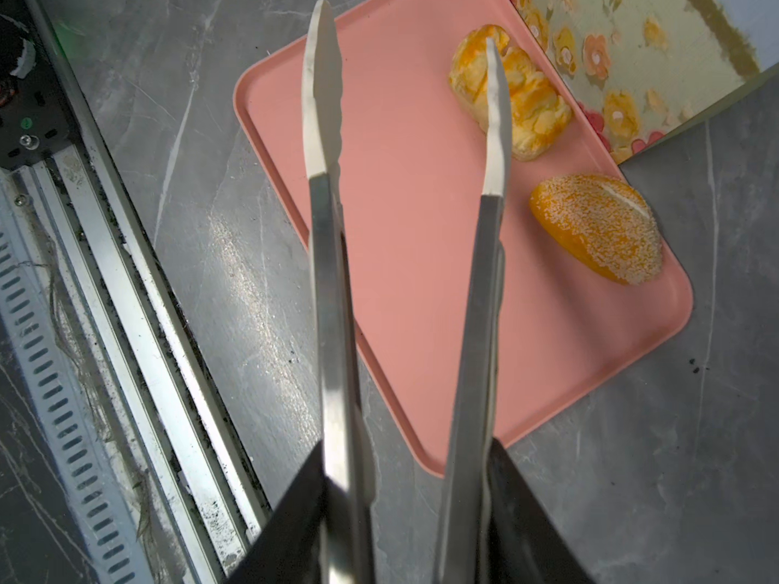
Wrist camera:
For alignment with the sesame roll @ (597,225), would you move the gripper left or right?
Answer: Right
how much up/down does the arm need to go, in the gripper's frame, to face the lattice pastry @ (525,100) straight on
Answer in cm.
Answer: Up by 5.3 cm
How much further along its pointing direction must the tool tip go to reach the level of the sesame roll @ (597,225) (cm)?
Answer: 19.3 cm
Say whether the tray @ (396,270) is less than 40 cm from the pincer tips. Answer yes or no.
Answer: Yes
Should the hand be moved left or right to match up with the lattice pastry @ (525,100)?
Answer: Right
